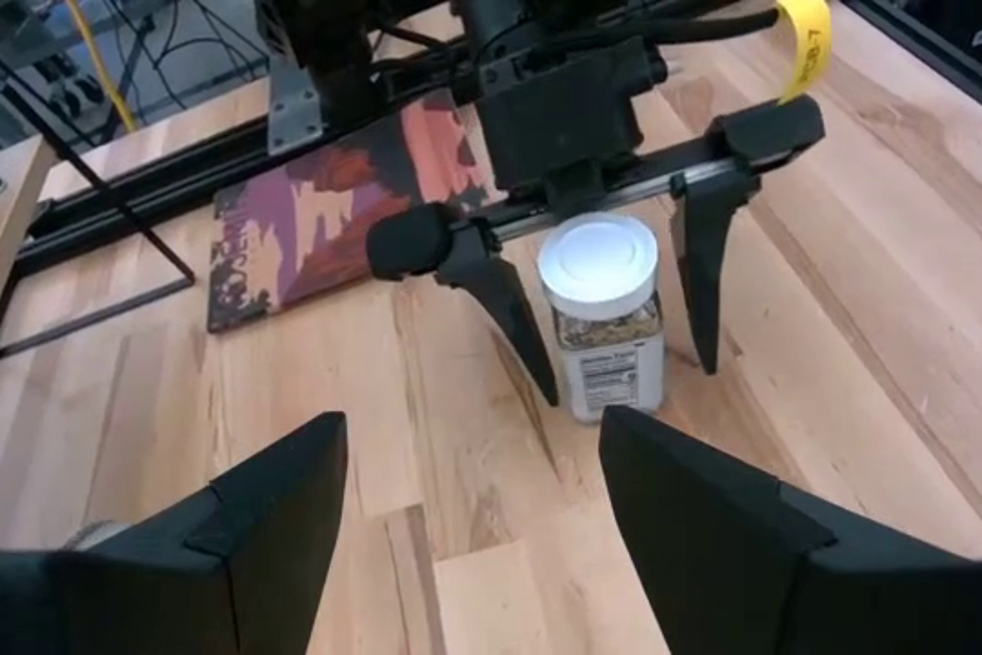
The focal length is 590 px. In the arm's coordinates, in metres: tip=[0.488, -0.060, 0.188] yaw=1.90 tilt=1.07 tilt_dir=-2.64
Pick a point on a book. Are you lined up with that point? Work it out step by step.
Book: pixel (297, 217)
Going straight down, the gripper lands at: (591, 649)
Error right in the image ≈ -0.165 m
Error up in the image ≈ 0.305 m
Image right, in the arm's axes = (cos(yaw), sin(yaw)) = (cos(1.90), sin(1.90)) = (-0.323, 0.946)
Image up, in the arm's axes = (-sin(yaw), cos(yaw)) = (-0.946, -0.323)
Move = error right · image right + error up · image up = -0.165 · (-0.323, 0.946) + 0.305 · (-0.946, -0.323) = (-0.235, -0.255) m
Goal = tip + move = (0.488, -0.060) + (-0.235, -0.255) = (0.253, -0.315) m
Distance to move = √((-0.235)² + (-0.255)²) = 0.347 m
Lined up (within 0.02 m)? 0.347 ≥ 0.02, so no
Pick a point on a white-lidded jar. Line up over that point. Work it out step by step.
White-lidded jar: pixel (599, 251)
Going straight down, the gripper lands at: (591, 649)
Error right in the image ≈ 0.035 m
Error up in the image ≈ 0.112 m
Image right, in the arm's axes = (cos(yaw), sin(yaw)) = (cos(1.90), sin(1.90)) = (-0.323, 0.946)
Image up, in the arm's axes = (-sin(yaw), cos(yaw)) = (-0.946, -0.323)
Move = error right · image right + error up · image up = 0.035 · (-0.323, 0.946) + 0.112 · (-0.946, -0.323) = (-0.117, -0.003) m
Goal = tip + move = (0.488, -0.060) + (-0.117, -0.003) = (0.371, -0.063) m
Distance to move = √((-0.117)² + (-0.003)²) = 0.117 m
Lined up before the move (within 0.02 m)? 0.117 ≥ 0.02, so no
